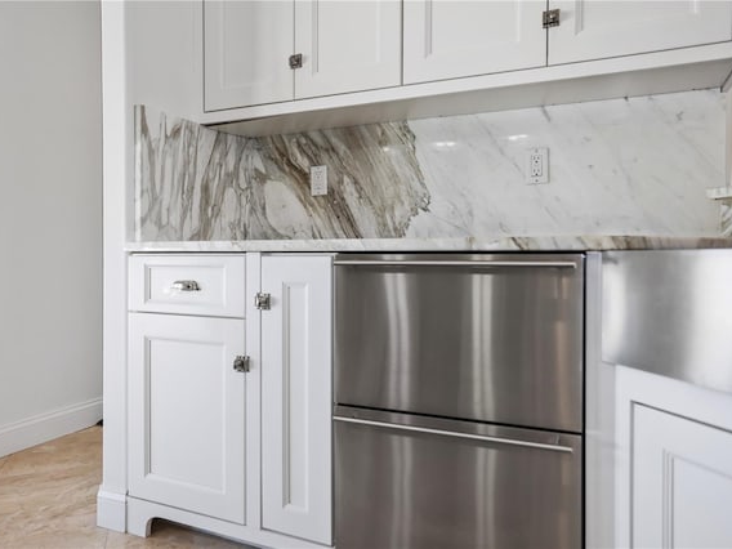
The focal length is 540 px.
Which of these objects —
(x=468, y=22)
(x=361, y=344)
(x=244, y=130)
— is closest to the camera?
(x=361, y=344)

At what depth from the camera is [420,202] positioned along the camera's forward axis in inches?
78.1

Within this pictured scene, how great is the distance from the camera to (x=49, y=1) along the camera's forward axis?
266 cm

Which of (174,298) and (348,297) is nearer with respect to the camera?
(348,297)

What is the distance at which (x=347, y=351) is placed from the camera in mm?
1353

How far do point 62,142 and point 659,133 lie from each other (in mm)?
2680

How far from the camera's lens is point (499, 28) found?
5.08 ft

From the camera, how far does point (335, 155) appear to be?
2145 millimetres

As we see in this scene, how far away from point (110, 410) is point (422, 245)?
1.22 metres

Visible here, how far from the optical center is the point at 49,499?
1973 mm

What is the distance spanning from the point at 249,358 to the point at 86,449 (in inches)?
58.8

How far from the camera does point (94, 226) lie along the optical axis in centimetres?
295

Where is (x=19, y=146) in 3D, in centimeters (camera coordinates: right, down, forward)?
(-161, -60, 254)

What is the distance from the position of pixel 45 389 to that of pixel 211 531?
1535mm

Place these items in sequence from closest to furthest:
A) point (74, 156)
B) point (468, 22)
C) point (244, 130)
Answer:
1. point (468, 22)
2. point (244, 130)
3. point (74, 156)

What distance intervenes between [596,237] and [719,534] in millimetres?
531

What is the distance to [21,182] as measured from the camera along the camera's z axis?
8.35 ft

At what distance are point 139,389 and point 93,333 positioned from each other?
1.45 m

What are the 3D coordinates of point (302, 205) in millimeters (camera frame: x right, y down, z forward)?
(-262, -284, 2226)

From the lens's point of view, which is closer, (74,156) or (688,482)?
(688,482)

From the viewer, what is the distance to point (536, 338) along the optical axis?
1.14 metres

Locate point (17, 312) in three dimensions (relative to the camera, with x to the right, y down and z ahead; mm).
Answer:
(-1623, 177, 2538)

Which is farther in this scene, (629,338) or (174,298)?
(174,298)
